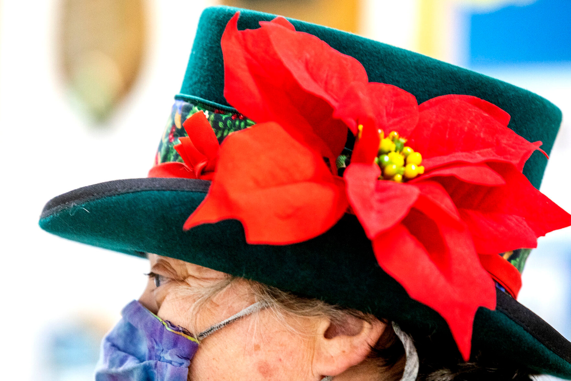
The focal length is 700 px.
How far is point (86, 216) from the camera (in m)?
0.365
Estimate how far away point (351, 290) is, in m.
0.345
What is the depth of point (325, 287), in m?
0.348
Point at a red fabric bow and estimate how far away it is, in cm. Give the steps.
Position in the image: (193, 152)
Edge pixels: (176, 176), (210, 125)
Apparent span = √((210 - 176)² + (176 - 125)²) = 61 px
True span ≈ 3.2 cm
Depth = focal length · true span / apparent span = 700 · 3.2 / 61 = 36.7 cm
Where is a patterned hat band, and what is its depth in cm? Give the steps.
Position in the image: (241, 121)
Edge pixels: (172, 113), (521, 270)
Apparent span = √((521 - 172)² + (270 - 113)²) = 383 px
True span ≈ 21.0 cm
Depth = focal length · true span / apparent span = 700 · 21.0 / 383 = 38.4 cm
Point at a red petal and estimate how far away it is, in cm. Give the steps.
Position in the image: (272, 188)
Edge pixels: (214, 175), (346, 204)
Apparent span = √((346 - 214)² + (204 - 175)²) = 135 px
True span ≈ 5.7 cm
Depth = focal length · true span / apparent span = 700 · 5.7 / 135 = 29.6 cm
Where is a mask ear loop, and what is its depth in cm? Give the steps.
Position in the image: (232, 319)
Edge pixels: (196, 337), (265, 302)
Apparent span = √((265 - 196)² + (337 - 302)²) = 77 px
True span ≈ 4.2 cm
Depth = focal length · true span / apparent span = 700 · 4.2 / 77 = 38.2 cm
